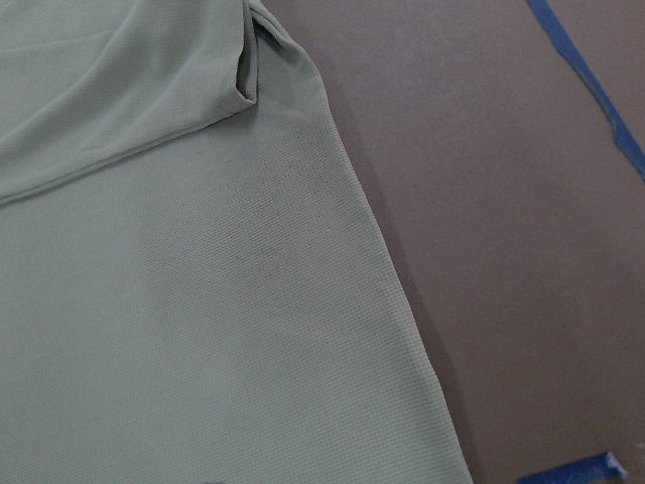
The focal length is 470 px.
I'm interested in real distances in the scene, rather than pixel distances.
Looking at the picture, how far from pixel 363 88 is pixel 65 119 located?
0.233m

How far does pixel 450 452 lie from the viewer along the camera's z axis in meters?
0.226

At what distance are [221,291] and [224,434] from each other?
8.2 cm

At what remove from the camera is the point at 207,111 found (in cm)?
31.4

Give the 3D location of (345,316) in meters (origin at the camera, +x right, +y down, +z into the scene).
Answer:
(0.012, 0.042, 0.261)

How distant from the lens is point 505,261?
0.807 feet

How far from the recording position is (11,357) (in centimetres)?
32.2

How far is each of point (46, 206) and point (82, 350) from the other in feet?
0.381

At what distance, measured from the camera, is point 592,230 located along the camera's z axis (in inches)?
9.36

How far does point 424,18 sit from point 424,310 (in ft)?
0.605

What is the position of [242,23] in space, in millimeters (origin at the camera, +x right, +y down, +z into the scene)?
(-56, -150, 321)

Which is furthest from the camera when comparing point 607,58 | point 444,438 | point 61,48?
point 61,48

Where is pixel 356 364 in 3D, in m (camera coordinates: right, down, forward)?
(0.018, 0.067, 0.252)

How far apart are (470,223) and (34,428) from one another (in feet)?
0.996

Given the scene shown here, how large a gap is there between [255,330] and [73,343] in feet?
0.434

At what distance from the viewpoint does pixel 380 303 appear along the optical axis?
25.6 centimetres

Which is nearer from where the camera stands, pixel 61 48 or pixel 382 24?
pixel 382 24

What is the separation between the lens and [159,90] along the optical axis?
343 mm

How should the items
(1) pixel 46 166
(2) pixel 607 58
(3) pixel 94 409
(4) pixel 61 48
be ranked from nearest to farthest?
(2) pixel 607 58
(3) pixel 94 409
(1) pixel 46 166
(4) pixel 61 48

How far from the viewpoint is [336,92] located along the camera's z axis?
30.2 cm

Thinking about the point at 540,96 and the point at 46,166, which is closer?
the point at 540,96

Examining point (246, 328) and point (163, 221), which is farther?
point (163, 221)

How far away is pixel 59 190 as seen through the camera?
34.8cm
